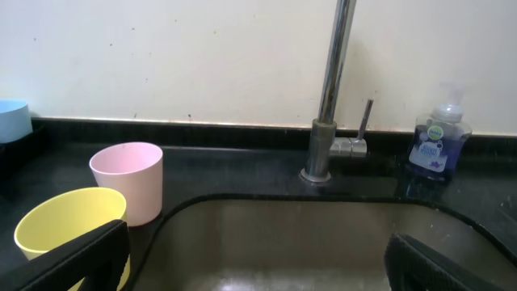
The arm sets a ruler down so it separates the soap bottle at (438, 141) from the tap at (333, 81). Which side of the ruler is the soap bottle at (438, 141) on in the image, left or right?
right
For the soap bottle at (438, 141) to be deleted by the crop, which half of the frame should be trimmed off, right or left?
right
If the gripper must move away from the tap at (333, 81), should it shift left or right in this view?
left
